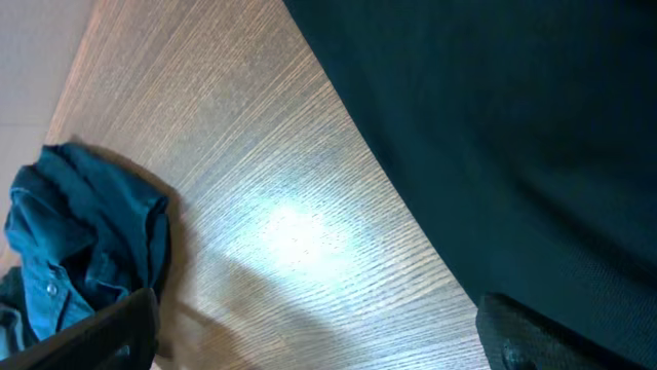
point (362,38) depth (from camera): 17.9 cm
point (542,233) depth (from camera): 15.1 cm
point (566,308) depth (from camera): 15.2 cm
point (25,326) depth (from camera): 51.9 cm
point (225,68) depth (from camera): 25.4 cm
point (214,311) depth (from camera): 30.9 cm
